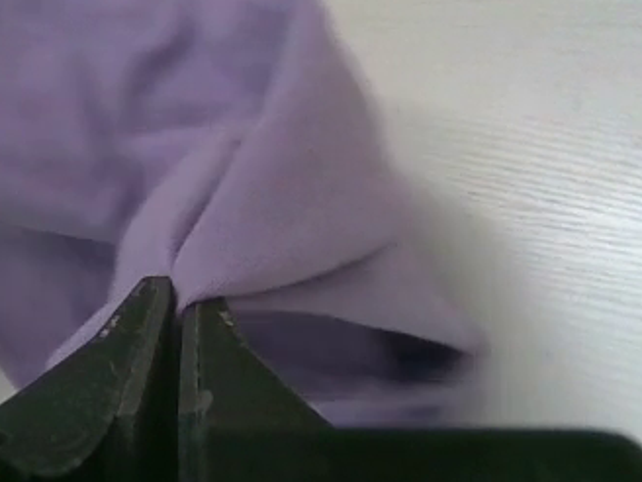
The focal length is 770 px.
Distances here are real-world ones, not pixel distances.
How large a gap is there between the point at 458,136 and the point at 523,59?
0.148 ft

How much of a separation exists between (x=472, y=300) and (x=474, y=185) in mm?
53

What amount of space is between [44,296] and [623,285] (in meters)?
0.227

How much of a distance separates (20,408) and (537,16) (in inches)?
13.44

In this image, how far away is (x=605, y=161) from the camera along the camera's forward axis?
339 millimetres

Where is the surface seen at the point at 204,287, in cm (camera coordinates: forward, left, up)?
(15.5, 2.4, -0.9)

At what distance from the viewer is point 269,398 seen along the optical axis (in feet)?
0.292

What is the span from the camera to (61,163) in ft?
0.875

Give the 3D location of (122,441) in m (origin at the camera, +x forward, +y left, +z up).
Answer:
(0.077, 0.020, -0.021)

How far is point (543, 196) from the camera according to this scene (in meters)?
0.346

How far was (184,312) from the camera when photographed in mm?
134

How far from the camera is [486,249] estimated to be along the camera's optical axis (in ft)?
1.147

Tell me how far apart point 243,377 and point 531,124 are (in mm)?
289

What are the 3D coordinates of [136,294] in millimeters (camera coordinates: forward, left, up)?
(131, 32, -9)

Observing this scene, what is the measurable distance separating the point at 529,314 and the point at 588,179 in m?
0.062

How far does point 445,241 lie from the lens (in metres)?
0.359

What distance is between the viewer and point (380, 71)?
40.1 cm

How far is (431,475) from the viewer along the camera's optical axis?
0.116ft
